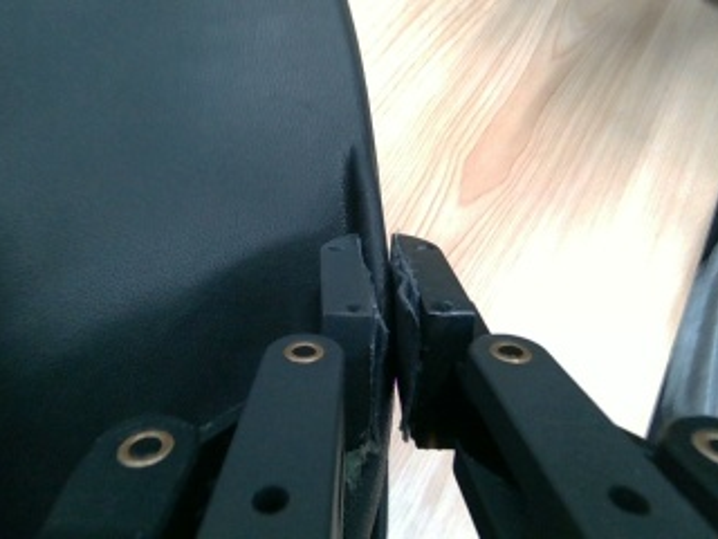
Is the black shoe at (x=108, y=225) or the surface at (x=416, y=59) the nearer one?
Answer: The black shoe at (x=108, y=225)
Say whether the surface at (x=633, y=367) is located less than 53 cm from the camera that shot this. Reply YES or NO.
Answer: YES
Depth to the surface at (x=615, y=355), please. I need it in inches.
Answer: 9.2 in
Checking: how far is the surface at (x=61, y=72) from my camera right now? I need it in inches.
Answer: 5.5 in
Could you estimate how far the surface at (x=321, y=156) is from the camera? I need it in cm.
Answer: 15.2 cm
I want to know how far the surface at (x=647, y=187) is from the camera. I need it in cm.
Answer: 28.0 cm
